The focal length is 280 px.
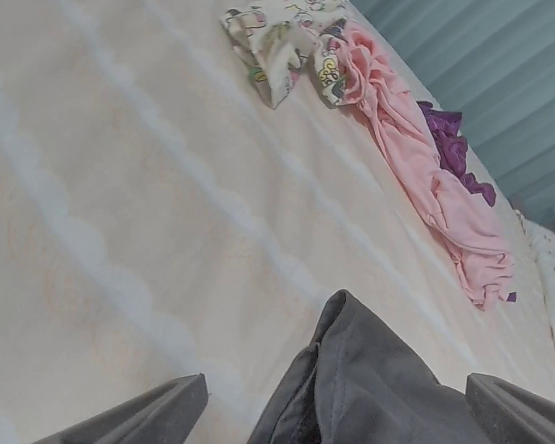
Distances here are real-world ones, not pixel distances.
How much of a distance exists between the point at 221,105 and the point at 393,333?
21.1 cm

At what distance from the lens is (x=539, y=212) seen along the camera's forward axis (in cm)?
119.2

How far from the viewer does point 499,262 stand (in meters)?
0.294

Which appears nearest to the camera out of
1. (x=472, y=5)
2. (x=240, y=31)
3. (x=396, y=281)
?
(x=396, y=281)

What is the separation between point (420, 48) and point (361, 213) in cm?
138.8

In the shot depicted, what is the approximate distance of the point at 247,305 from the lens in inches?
5.77

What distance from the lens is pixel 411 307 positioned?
0.221m

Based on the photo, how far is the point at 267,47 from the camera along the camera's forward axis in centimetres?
22.1

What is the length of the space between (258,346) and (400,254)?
0.558ft

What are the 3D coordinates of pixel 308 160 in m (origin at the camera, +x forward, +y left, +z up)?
(0.242, -0.026, 0.053)

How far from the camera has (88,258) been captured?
11.5 centimetres

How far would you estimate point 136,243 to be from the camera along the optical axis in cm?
13.1

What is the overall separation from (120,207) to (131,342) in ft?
0.209

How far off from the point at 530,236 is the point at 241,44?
1.201m

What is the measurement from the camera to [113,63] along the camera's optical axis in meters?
0.171

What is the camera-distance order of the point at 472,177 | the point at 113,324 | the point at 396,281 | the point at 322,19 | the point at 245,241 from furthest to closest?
the point at 472,177, the point at 322,19, the point at 396,281, the point at 245,241, the point at 113,324

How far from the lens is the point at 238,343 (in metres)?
0.134

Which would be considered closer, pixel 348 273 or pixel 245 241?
pixel 245 241

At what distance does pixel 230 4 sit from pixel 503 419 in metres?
0.421

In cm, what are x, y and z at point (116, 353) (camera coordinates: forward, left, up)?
(10.3, 6.7, -5.1)

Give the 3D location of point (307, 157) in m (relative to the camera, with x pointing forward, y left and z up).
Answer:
(0.243, -0.025, 0.056)

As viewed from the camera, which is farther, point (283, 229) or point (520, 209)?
point (520, 209)

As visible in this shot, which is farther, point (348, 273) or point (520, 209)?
point (520, 209)
